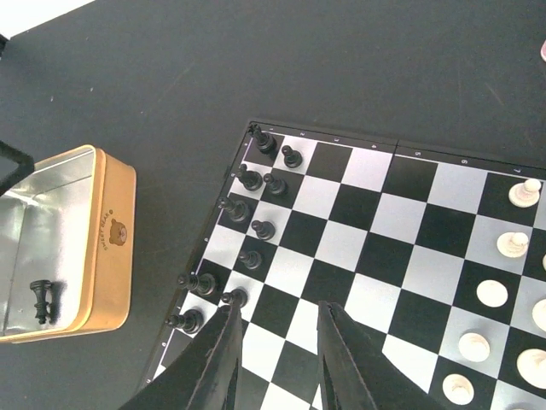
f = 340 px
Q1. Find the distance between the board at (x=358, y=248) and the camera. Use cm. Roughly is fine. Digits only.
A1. 24

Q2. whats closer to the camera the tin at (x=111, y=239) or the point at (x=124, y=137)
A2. tin at (x=111, y=239)

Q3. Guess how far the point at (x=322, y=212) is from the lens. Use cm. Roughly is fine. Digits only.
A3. 26

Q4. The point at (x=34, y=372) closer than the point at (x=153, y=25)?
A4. yes

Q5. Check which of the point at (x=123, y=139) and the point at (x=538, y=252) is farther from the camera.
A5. point at (x=123, y=139)

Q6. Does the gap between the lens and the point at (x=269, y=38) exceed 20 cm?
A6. yes

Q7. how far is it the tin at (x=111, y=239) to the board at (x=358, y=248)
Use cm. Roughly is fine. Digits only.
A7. 23

